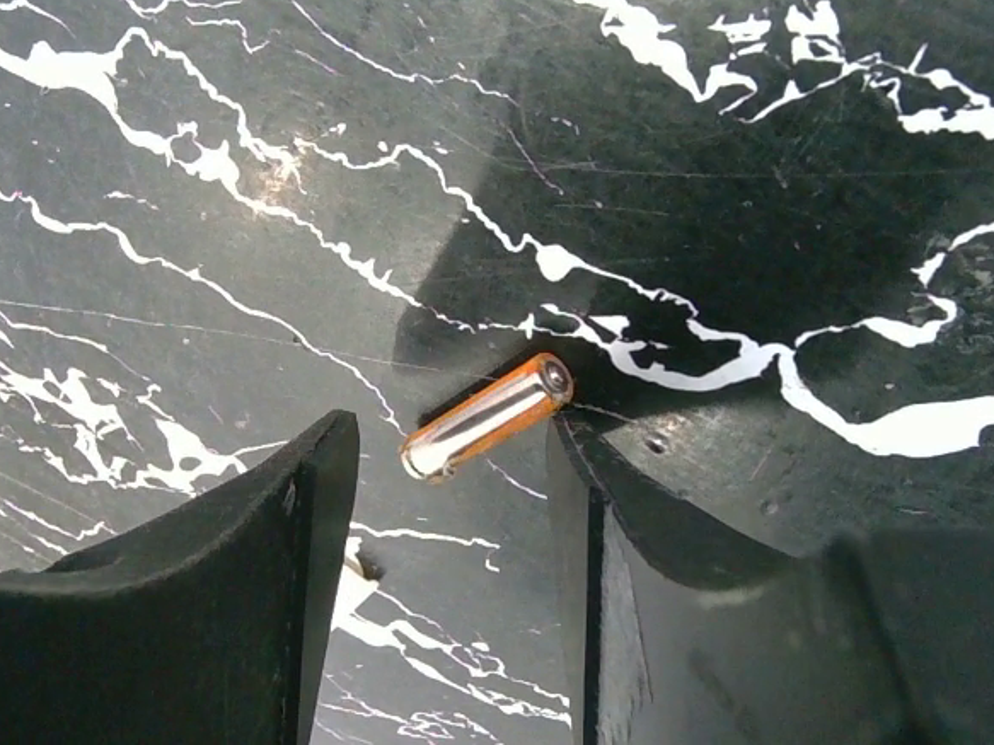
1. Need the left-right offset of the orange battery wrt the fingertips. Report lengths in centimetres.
right: 1.6
